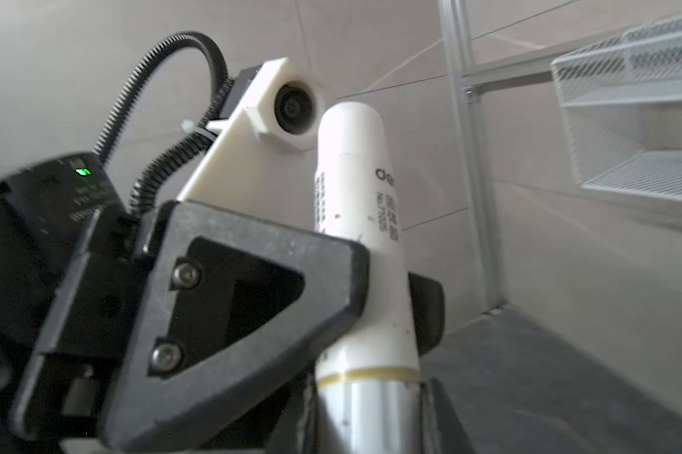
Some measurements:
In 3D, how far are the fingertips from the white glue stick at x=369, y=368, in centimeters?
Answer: I estimate 1.6 centimeters.
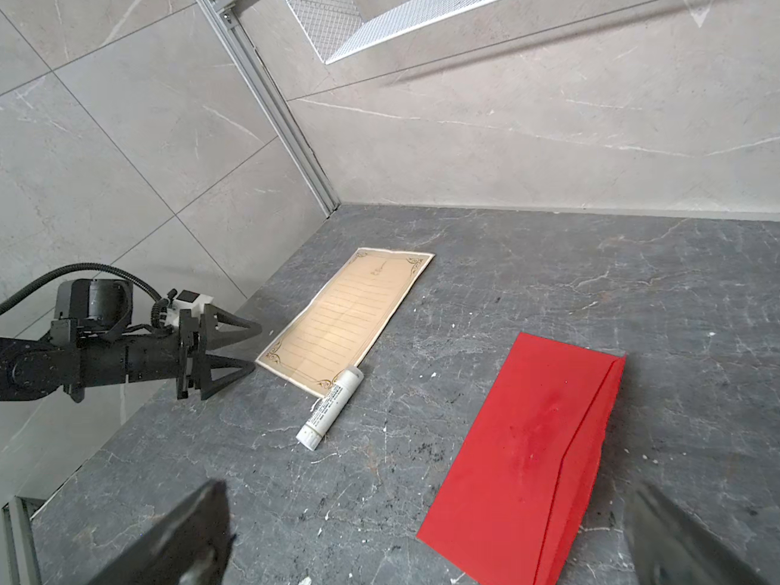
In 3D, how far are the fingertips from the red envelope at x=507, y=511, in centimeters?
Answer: I estimate 28.4 centimeters.
